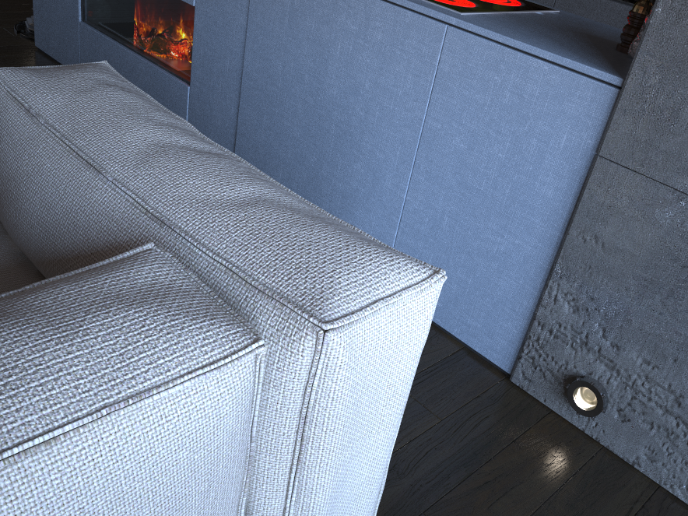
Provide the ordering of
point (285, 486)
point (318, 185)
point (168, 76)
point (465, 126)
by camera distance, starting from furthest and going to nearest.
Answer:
1. point (168, 76)
2. point (318, 185)
3. point (465, 126)
4. point (285, 486)

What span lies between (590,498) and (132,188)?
1.20 meters

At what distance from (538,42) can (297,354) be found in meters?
1.11

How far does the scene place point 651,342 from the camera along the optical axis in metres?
1.55

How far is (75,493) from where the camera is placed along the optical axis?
2.25ft

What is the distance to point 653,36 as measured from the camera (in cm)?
138

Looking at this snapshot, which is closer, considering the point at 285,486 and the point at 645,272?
the point at 285,486

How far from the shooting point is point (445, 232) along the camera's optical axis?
6.26 ft

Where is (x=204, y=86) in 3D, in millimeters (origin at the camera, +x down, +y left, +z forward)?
(-634, 517, 2556)

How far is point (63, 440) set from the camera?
67 cm

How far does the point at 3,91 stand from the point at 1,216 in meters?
0.25

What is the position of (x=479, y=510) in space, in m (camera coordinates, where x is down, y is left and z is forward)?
(0.54, -0.29, 1.48)

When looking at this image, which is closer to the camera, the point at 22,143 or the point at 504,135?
the point at 22,143

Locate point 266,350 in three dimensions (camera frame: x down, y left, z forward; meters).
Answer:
(0.11, 0.09, 0.82)

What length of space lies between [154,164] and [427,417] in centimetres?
93

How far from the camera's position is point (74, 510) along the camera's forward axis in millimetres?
690

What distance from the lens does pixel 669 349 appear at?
1.52 m

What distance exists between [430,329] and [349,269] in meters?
1.12

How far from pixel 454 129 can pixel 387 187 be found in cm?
30

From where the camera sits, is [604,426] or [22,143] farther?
[604,426]

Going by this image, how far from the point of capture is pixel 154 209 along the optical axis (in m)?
1.07

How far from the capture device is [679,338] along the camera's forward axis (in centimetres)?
150

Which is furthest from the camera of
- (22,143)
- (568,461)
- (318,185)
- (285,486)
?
(318,185)
